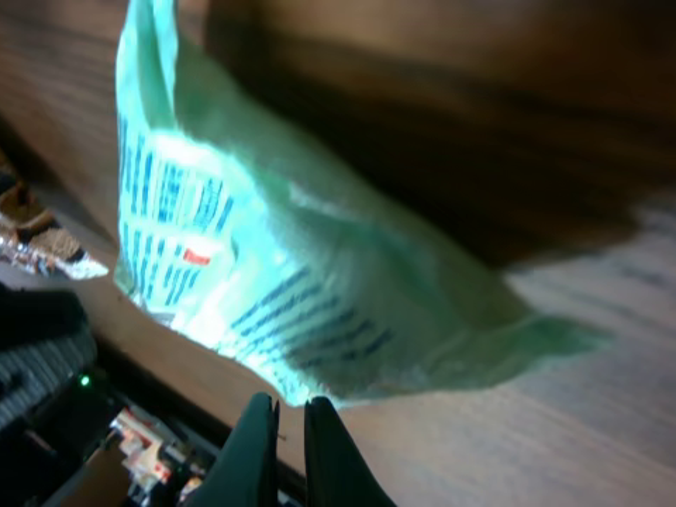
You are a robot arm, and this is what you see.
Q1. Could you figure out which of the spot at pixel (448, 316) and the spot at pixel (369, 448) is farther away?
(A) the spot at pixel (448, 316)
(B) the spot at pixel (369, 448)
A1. (B)

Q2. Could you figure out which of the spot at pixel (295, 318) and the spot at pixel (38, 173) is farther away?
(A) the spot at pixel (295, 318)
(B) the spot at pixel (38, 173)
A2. (B)

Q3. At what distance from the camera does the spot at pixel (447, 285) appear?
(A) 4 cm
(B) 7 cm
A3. (B)

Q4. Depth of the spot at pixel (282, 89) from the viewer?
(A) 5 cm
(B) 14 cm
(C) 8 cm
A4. (C)

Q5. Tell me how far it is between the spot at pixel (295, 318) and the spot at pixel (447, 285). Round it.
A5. 3 cm

